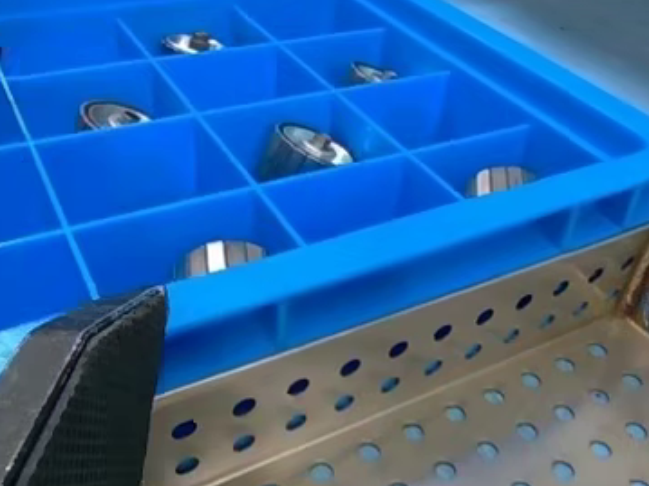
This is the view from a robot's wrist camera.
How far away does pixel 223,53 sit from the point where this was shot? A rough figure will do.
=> 29cm
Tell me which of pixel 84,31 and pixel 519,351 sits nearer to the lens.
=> Pixel 519,351
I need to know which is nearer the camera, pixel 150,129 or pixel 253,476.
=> Pixel 253,476
